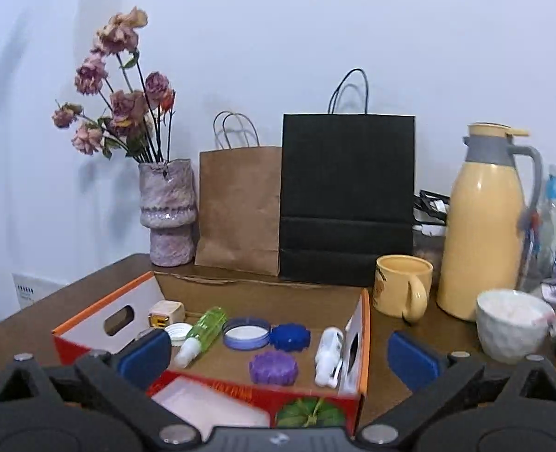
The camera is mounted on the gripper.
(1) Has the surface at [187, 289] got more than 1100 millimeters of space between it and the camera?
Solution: nope
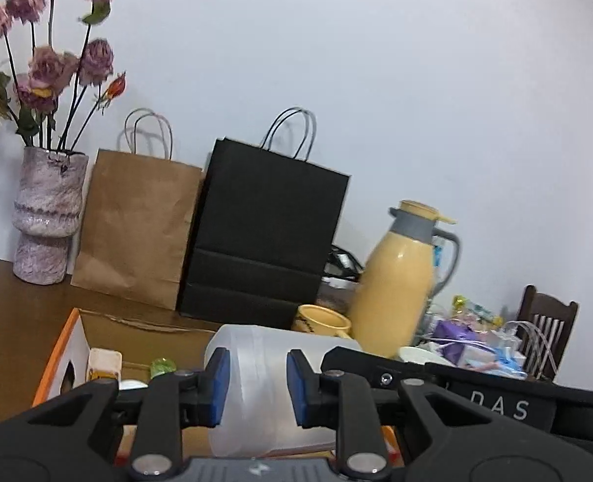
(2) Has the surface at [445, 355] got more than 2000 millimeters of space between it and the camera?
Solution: nope
